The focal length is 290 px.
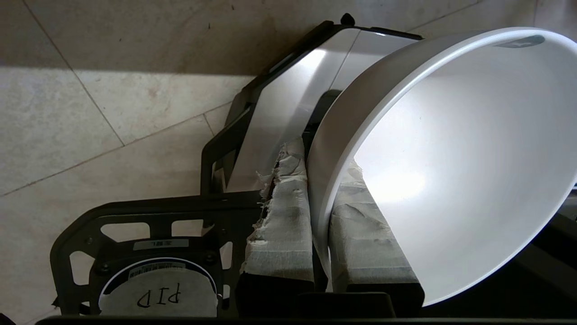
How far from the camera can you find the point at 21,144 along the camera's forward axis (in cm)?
57.8

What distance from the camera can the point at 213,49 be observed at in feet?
1.958

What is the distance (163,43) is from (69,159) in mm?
317

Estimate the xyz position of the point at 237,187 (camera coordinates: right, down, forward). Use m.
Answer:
(-0.086, 0.033, 0.490)

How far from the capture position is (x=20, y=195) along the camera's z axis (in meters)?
0.619

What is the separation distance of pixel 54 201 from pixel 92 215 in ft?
1.830

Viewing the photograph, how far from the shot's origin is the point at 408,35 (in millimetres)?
436

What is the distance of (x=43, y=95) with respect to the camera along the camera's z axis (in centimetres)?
55.2

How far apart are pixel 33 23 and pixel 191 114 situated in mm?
296

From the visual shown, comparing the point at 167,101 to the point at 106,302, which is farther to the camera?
the point at 167,101

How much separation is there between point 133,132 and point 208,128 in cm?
15.7

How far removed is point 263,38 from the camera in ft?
2.011

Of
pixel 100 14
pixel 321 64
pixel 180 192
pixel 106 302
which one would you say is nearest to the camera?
pixel 106 302

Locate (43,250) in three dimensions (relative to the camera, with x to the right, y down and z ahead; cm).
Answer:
(-58.3, 19.7, 69.2)

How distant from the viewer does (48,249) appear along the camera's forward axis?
27.29 inches

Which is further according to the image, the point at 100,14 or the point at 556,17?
the point at 556,17

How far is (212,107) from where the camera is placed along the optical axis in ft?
2.128
